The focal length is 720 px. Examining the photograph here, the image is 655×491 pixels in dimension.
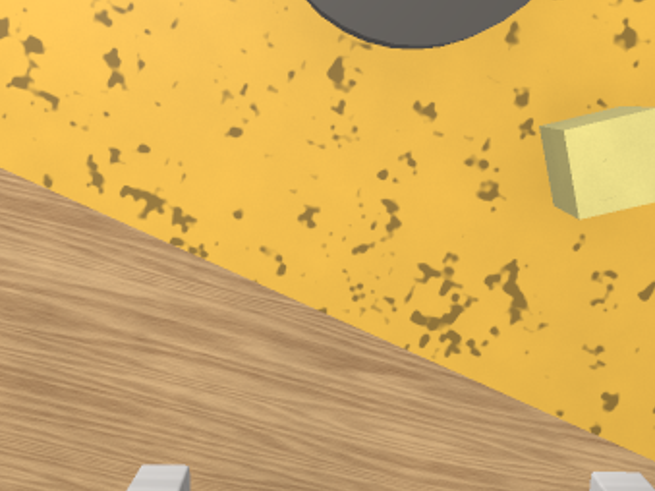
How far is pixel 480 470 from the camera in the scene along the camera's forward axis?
0.31 metres

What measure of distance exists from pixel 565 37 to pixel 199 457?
0.23 metres

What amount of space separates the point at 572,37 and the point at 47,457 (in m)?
0.28

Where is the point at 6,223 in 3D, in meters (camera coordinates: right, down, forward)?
(-0.131, -0.009, 0.293)

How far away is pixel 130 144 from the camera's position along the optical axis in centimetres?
28.3

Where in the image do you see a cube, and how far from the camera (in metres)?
(605, 161), 0.249 metres

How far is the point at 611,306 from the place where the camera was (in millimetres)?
292

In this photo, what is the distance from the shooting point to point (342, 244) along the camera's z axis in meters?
0.29

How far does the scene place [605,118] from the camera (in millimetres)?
250

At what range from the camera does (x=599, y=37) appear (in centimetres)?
27.1

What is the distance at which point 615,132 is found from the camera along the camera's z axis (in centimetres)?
24.7

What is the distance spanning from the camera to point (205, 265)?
0.968 ft

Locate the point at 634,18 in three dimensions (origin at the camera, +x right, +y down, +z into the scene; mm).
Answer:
(113, -83, 269)
